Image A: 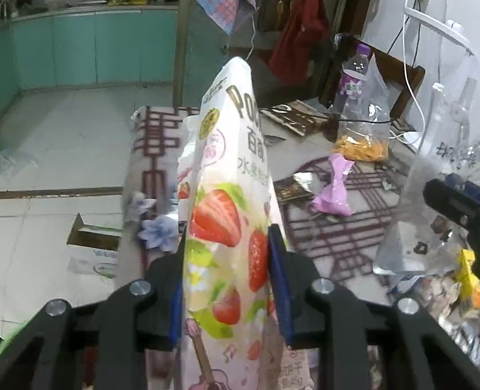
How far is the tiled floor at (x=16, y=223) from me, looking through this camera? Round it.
1.13 m
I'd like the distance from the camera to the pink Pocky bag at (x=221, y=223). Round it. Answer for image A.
0.09 m
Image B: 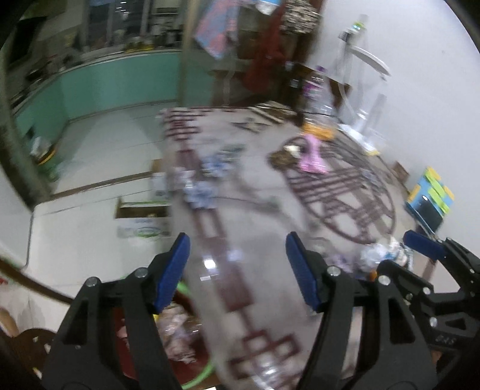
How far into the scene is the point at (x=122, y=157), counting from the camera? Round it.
1.36 m
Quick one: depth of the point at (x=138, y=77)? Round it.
1.73 m
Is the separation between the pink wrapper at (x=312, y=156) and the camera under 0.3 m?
No
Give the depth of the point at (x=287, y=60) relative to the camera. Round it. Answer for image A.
1.07 m
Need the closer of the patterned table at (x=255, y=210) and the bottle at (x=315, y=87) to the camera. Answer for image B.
The patterned table
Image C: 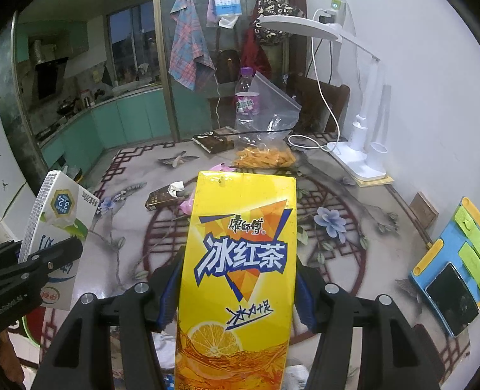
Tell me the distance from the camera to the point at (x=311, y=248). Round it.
0.32 m
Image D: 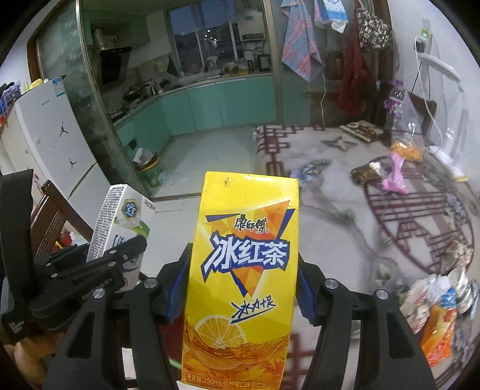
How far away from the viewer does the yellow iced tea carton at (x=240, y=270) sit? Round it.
0.09 m
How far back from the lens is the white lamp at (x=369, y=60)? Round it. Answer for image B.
0.36 m
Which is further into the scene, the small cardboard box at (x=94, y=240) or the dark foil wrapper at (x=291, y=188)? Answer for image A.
The small cardboard box
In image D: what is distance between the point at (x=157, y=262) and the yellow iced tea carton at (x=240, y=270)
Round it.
1.26 m
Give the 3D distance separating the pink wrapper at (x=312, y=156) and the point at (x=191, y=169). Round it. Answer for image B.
0.31 m
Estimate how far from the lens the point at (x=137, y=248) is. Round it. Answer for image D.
0.16 m
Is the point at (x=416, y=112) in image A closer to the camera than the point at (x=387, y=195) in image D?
No
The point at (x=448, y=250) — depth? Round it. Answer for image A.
0.15 m
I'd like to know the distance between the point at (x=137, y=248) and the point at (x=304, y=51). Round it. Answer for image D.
1.06 m
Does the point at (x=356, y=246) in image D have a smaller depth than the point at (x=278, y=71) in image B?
Yes
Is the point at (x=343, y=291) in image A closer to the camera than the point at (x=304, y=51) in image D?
Yes
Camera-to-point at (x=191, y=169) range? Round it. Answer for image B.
0.39 m
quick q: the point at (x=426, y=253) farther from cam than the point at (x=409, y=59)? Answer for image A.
No
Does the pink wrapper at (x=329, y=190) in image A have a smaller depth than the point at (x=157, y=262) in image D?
Yes
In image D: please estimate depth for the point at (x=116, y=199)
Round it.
0.15 m
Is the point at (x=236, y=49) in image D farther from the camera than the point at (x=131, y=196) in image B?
Yes
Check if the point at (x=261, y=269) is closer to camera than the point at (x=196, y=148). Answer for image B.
Yes
